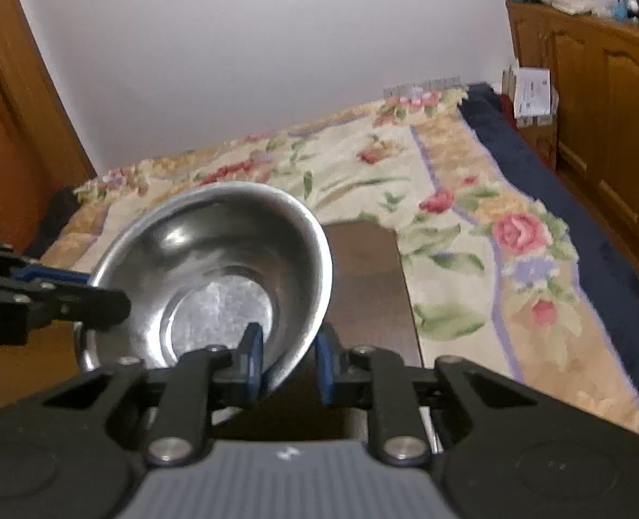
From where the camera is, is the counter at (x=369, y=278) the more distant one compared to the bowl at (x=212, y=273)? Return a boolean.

true

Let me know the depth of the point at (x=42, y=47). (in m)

1.705 metres

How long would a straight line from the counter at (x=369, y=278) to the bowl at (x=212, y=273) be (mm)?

119 millimetres

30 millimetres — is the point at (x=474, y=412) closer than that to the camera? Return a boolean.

false

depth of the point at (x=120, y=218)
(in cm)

114.7 centimetres

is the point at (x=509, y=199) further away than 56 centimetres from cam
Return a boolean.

true

